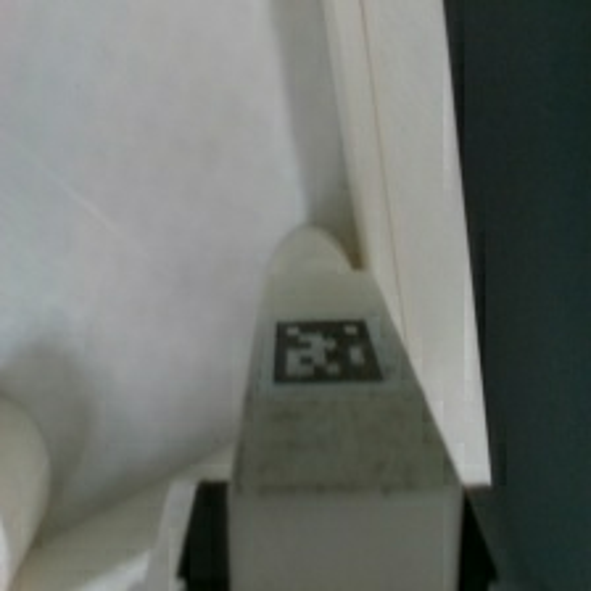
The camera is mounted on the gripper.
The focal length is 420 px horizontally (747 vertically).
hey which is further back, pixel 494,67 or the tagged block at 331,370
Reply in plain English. Pixel 494,67 is further away.
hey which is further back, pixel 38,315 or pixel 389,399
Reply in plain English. Pixel 38,315 is further away.
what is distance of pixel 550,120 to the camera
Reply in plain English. Close to 144 millimetres.
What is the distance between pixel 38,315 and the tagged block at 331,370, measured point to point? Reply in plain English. It's about 112 millimetres.
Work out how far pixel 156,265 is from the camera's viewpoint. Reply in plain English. Around 140 millimetres.
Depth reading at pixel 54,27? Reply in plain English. Approximately 127 millimetres.
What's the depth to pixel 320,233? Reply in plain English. 136 millimetres or so.
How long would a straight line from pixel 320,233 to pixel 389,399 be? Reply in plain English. My estimate is 67 millimetres.
